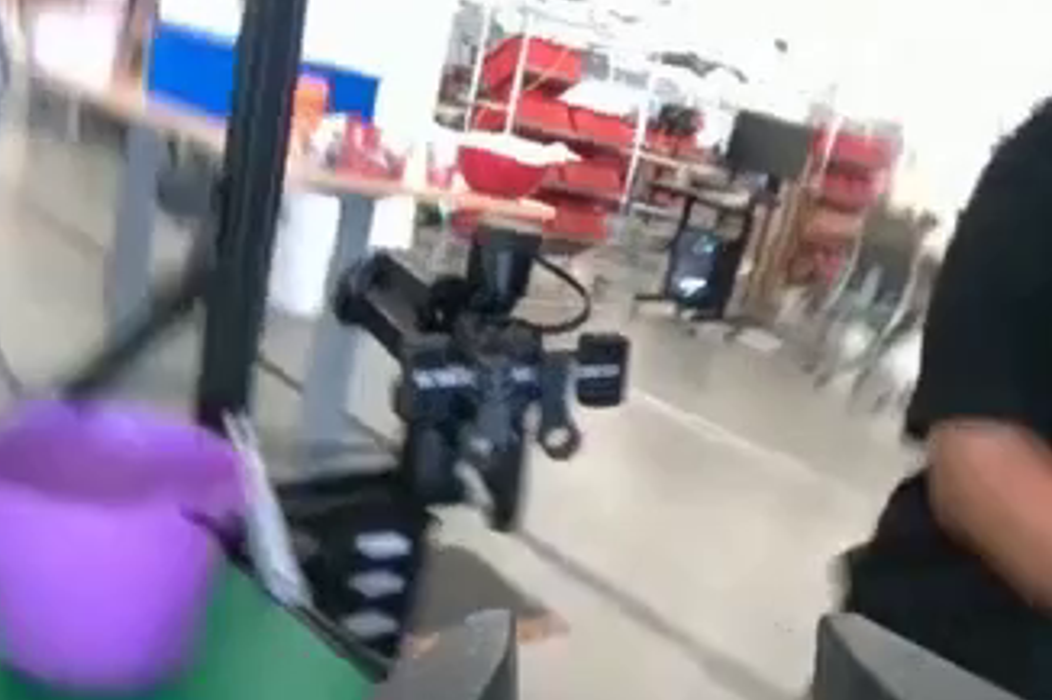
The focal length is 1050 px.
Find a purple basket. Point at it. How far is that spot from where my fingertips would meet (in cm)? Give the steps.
Where the fingertips would meet: pixel (674, 658), depth ≈ 11.0 cm
Purple basket: pixel (75, 546), depth ≈ 55.8 cm
Forward = object depth − fingertip depth = 55.8 − 11.0 = 44.8 cm
Right of the fingertips ≈ -27.9 cm
Down from the fingertips ≈ 1.9 cm
Distance = √(forward² + right² + down²) = √(44.8² + (-27.9)² + 1.9²) = 52.8 cm
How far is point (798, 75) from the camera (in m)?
5.185
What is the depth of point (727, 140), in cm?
527.7
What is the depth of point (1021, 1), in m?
4.787
